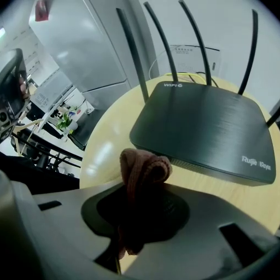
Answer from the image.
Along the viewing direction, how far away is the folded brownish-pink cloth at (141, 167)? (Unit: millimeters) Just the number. 85
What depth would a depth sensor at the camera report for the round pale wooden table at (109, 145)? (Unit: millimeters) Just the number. 182
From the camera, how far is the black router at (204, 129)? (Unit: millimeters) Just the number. 92
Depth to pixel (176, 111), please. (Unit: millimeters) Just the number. 117
